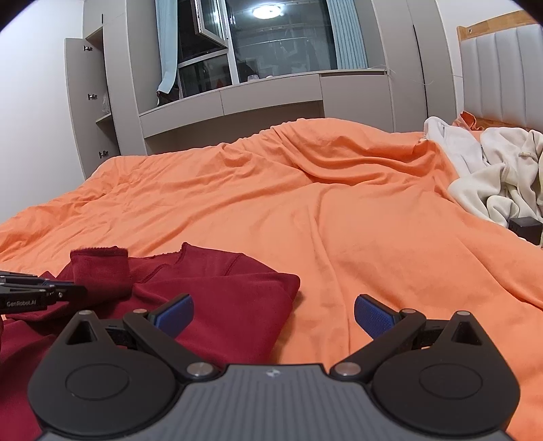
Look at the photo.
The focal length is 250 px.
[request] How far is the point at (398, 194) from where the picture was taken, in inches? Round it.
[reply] 17 in
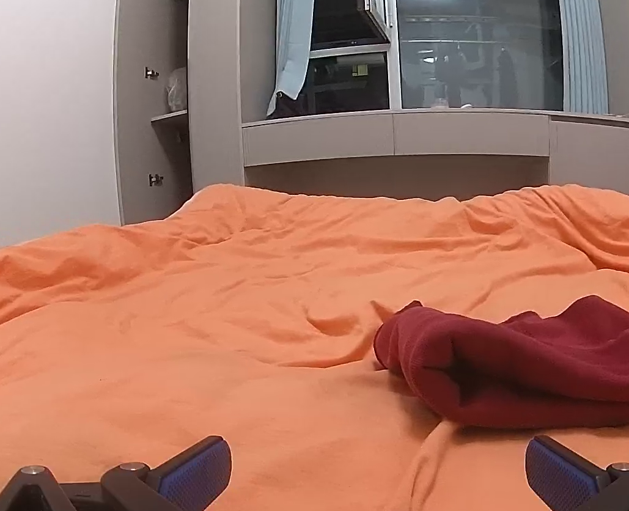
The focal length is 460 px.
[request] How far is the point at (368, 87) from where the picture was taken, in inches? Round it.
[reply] 103 in
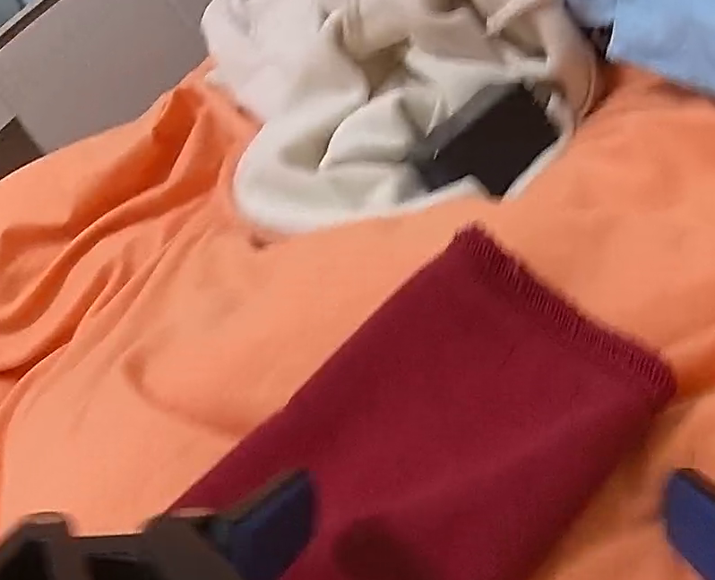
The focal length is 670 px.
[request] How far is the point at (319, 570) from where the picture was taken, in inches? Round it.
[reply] 6 in
